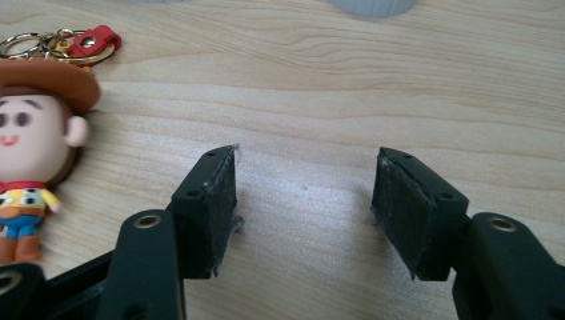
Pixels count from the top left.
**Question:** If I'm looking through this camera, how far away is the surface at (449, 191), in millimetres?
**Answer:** About 67 millimetres.

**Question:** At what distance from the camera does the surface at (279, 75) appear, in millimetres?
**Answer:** The depth is 141 millimetres.

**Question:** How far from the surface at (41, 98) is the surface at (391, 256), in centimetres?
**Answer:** 13.9 centimetres or so.

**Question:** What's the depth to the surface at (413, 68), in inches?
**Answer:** Looks like 5.7 inches.

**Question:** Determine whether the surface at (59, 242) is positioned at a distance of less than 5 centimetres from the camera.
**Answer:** No

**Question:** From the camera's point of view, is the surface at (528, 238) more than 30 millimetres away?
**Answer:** Yes

